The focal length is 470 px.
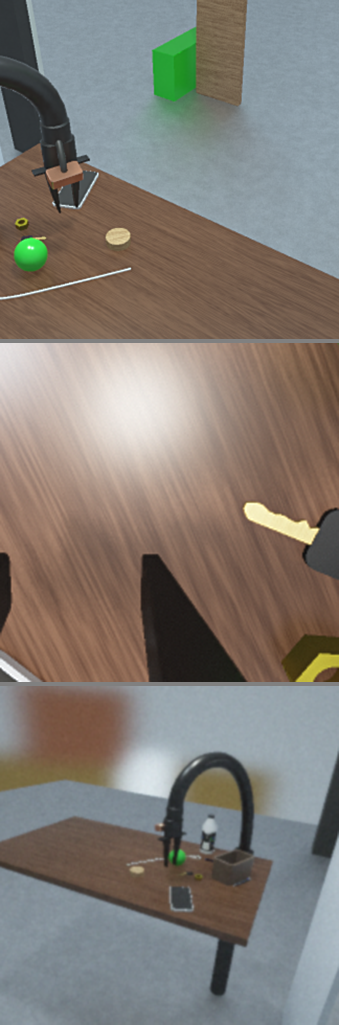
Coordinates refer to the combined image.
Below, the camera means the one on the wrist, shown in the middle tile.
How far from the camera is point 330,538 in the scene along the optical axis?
18.7 cm

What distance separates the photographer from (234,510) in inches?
7.17

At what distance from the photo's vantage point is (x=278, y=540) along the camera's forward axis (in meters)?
0.188

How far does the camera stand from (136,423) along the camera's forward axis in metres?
0.168

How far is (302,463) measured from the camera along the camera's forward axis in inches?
7.12

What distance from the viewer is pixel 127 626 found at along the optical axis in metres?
0.189

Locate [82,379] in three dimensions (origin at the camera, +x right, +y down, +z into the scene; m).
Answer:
(-0.031, -0.048, 0.161)

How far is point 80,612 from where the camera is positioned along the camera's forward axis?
0.607 feet

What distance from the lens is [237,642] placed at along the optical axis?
0.198m

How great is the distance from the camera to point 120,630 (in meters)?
0.189
